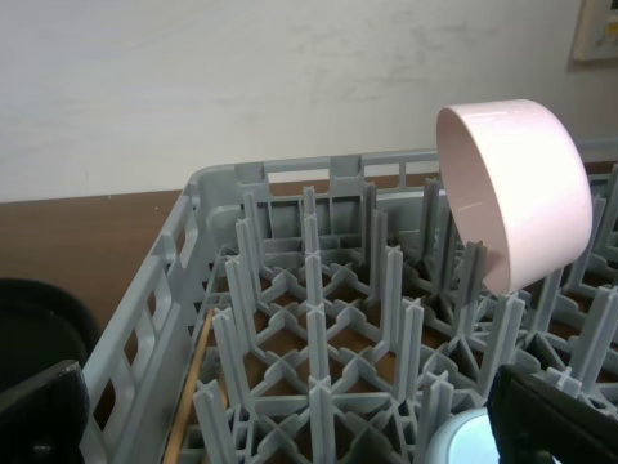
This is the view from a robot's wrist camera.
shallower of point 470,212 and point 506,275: point 506,275
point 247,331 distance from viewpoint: 12.5 inches
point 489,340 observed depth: 10.2 inches
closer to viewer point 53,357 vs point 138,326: point 138,326
